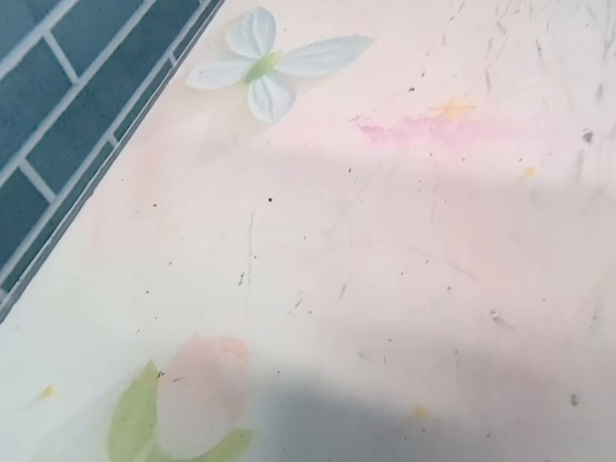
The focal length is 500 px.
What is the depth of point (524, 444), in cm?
16.8
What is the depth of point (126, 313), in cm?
23.1
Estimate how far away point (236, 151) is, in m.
0.281
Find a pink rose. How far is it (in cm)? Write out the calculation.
Pixel: (206, 375)
Opposite edges: (157, 397), (247, 397)
Size in the image = 247 − 157 = 90 px
True size ≈ 3.8 cm
Distance from the camera = focal length × true size ÷ size in the image = 500 × 3.8 ÷ 90 = 21.1 cm
